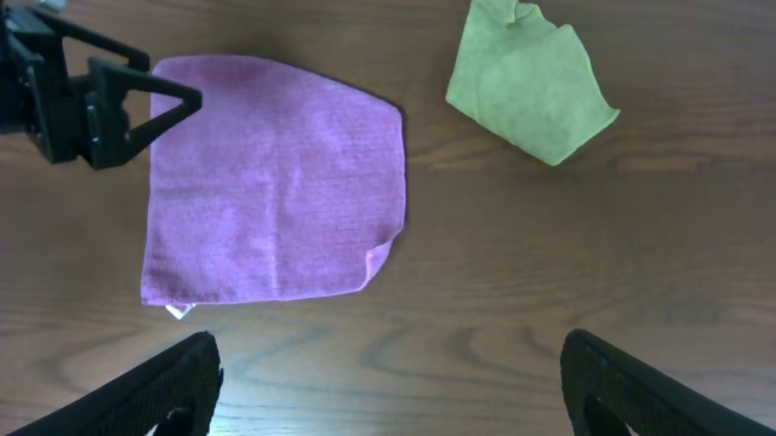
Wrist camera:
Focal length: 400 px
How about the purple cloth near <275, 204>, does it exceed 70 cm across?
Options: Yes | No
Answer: No
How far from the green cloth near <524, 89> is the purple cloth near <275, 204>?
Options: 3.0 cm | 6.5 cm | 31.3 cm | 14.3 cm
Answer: 31.3 cm
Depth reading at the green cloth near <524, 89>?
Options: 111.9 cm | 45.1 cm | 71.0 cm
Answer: 45.1 cm
